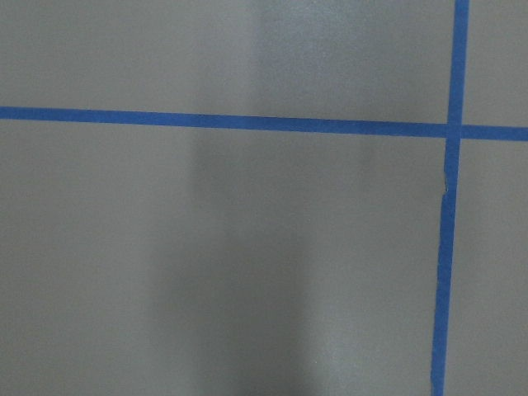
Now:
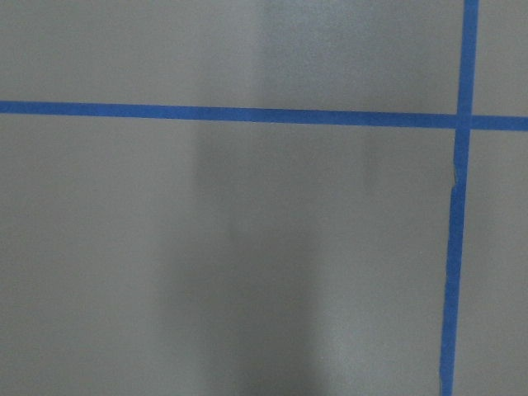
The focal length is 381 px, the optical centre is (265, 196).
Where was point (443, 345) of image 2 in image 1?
[434, 349]
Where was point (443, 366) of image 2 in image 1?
[434, 371]
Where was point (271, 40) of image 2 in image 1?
[267, 49]
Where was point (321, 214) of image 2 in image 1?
[315, 221]
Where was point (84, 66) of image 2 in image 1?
[82, 73]
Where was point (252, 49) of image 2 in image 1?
[248, 59]
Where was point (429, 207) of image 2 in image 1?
[420, 214]
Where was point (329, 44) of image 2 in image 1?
[323, 54]
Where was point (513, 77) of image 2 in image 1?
[502, 88]
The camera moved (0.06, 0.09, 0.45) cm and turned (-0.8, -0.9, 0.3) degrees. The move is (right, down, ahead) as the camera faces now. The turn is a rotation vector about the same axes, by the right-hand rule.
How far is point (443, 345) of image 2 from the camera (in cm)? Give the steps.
In image 1: (434, 349)
Lens distortion: small
Corrected for the turn = (434, 349) rotated by (0.8, 0.9, -0.3) degrees = (441, 343)
Shift in x = 441 - 443 = -2 px, too small to triangulate
Estimated depth ≈ 27.0 cm
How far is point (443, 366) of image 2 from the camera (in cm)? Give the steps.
In image 1: (434, 371)
Lens distortion: small
Corrected for the turn = (434, 371) rotated by (0.8, 0.9, -0.3) degrees = (441, 365)
Shift in x = 441 - 443 = -2 px, too small to triangulate
Estimated depth ≈ 27.0 cm
